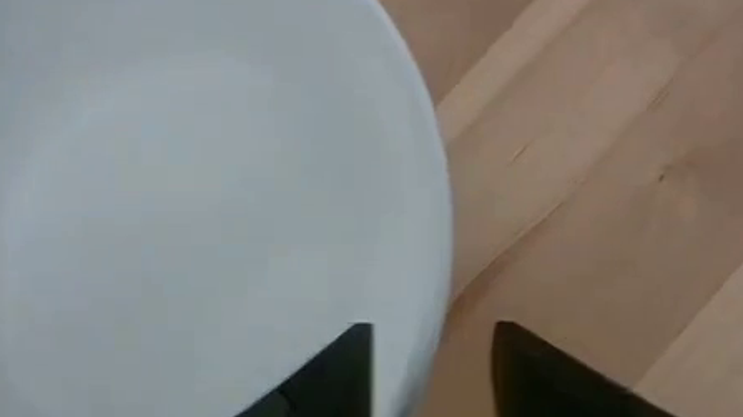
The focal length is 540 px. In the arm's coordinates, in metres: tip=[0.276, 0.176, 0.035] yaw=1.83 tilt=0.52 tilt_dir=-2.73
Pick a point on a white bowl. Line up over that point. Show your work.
White bowl: pixel (133, 185)
Where the gripper would land: (435, 348)
Offset right in the picture ≈ -0.091 m
Offset up in the picture ≈ 0.049 m
Picture right, in the arm's axes = (cos(yaw), sin(yaw)) = (cos(1.83), sin(1.83)) = (-0.256, 0.967)
Picture up, in the arm's axes = (-sin(yaw), cos(yaw)) = (-0.967, -0.256)
Move = offset right * picture right + offset up * picture up = -0.091 * (-0.256, 0.967) + 0.049 * (-0.967, -0.256) = (-0.024, -0.101) m
Goal = tip + move = (0.276, 0.176) + (-0.024, -0.101) = (0.252, 0.075) m
Distance to move = sqrt((-0.024)^2 + (-0.101)^2) = 0.104 m
Lined up before moving (within 0.02 m)? 0.104 >= 0.02, so no
